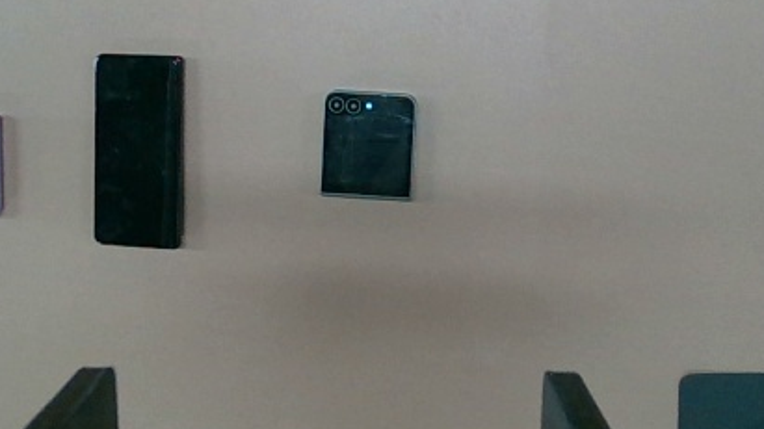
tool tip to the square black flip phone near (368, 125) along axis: 40.9 cm
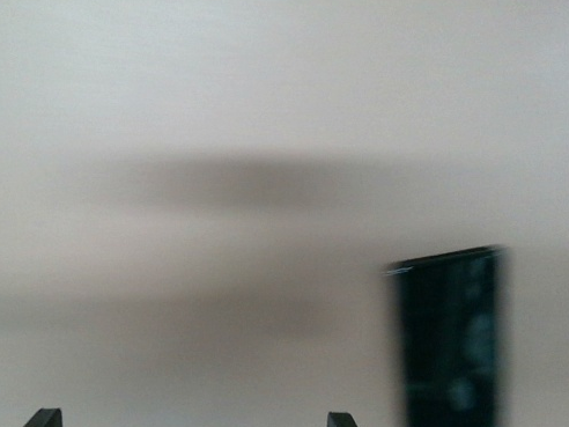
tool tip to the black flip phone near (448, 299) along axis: 14.2 cm
